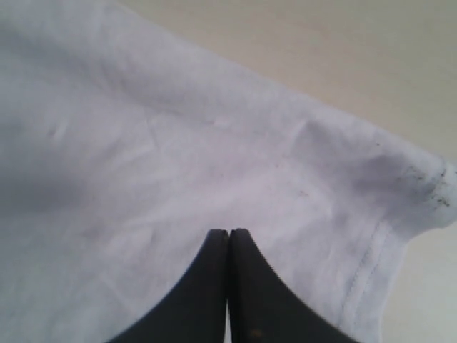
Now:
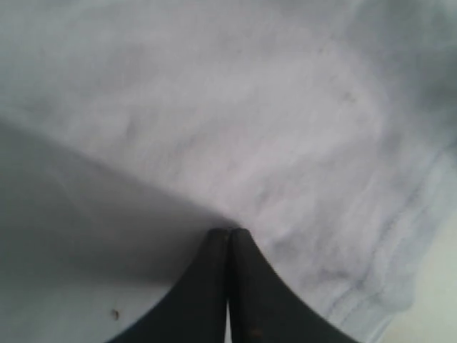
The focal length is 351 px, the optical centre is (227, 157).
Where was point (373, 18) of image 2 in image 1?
[310, 140]
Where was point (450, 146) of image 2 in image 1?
[384, 218]
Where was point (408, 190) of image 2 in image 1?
[360, 254]
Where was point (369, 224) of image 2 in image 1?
[336, 284]
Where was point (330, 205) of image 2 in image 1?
[304, 273]
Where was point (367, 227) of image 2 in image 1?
[334, 286]
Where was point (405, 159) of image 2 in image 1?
[352, 232]
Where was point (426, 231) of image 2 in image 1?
[380, 284]
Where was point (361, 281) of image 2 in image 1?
hidden
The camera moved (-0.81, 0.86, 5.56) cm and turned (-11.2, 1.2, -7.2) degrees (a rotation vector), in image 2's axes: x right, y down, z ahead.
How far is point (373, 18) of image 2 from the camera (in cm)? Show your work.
Match in image 1: (310, 140)
Lens distortion: small
Corrected for the turn = (310, 140) rotated by (11.2, -1.2, 7.2) degrees = (310, 81)
Parallax in x = 310 - 373 = -63 px
Pixels from centre = 310 - 227 = 83 px
Depth = (focal length * move right - pixels from centre * move ahead) / parallax = (351 * (-0.81) - 83 * 5.56) / (-63) = (-284.31 - 461.48) / (-63) = -745.79 / (-63) = 11.8 cm
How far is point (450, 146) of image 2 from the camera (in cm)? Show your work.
Match in image 1: (384, 218)
Lens distortion: small
Corrected for the turn = (384, 218) rotated by (11.2, -1.2, 7.2) degrees = (368, 167)
Parallax in x = 368 - 450 = -82 px
Pixels from centre = 368 - 227 = 141 px
Depth = (focal length * move right - pixels from centre * move ahead) / parallax = (351 * (-0.81) - 141 * 5.56) / (-82) = (-284.31 - 783.96) / (-82) = -1068.27 / (-82) = 13.0 cm
